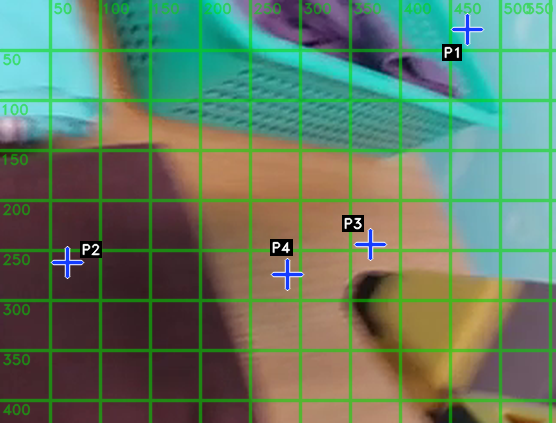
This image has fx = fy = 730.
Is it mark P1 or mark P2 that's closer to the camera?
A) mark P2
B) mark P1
A)

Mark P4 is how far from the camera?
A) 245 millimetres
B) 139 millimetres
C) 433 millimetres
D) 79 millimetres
C)

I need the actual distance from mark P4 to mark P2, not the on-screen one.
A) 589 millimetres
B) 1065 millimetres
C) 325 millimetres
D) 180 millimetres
D)

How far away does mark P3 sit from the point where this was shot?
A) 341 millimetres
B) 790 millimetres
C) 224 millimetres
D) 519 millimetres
D)

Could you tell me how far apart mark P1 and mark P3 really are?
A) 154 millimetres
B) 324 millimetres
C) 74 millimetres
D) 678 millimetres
B)

